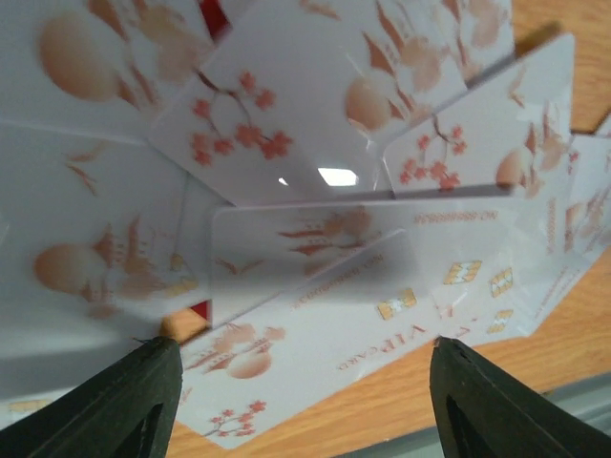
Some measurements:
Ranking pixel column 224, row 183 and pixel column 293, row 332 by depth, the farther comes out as pixel column 293, row 332.
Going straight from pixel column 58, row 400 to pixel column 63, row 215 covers 3.2 centimeters.
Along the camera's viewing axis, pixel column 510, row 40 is 8.5 centimeters out.
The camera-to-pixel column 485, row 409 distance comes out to 7.1 centimeters.
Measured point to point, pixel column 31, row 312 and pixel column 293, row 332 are 6.3 centimeters apart.
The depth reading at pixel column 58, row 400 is 6.3 centimeters.
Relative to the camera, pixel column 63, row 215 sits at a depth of 6.9 centimeters.
